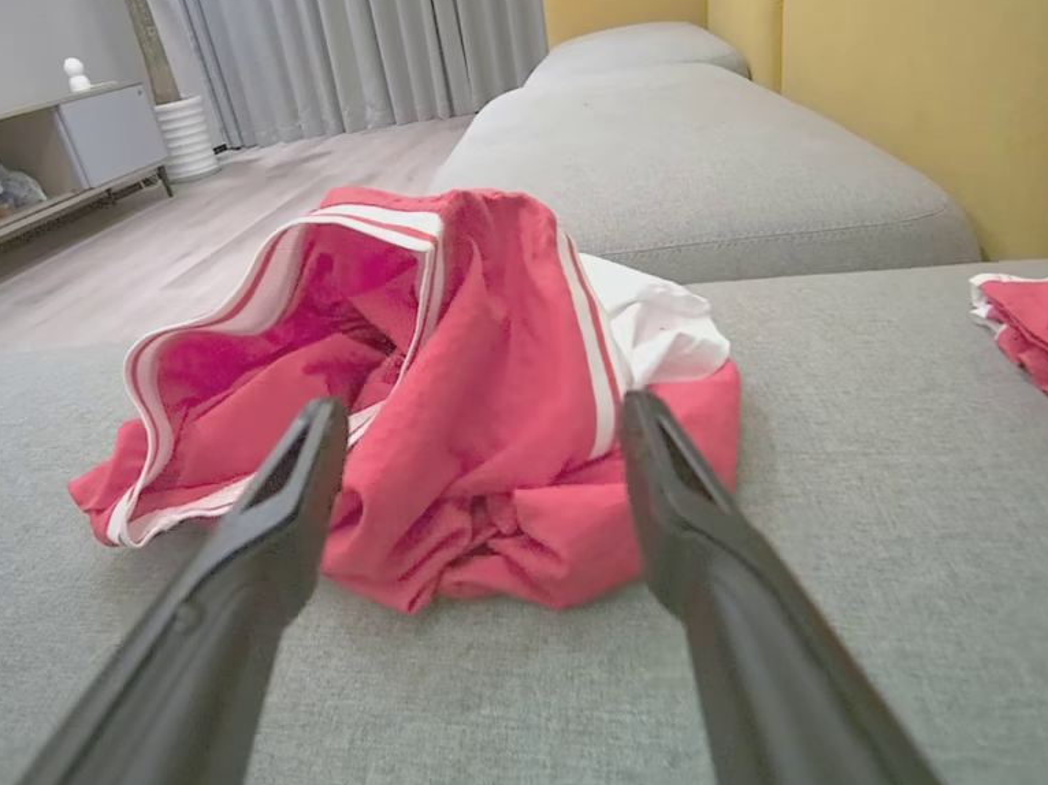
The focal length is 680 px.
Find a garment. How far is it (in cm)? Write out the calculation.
Position in the image: (446, 390)
Endpoints: (375, 600), (469, 190)
Span in the image = sqrt((469 - 375)**2 + (600 - 190)**2) = 421 px
Physical span ~ 13.2 cm
Depth = focal length * physical span / span in the image = 680 * 13.2 / 421 = 21.3 cm
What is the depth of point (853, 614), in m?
0.188
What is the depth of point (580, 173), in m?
0.725
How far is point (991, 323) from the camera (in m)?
0.304
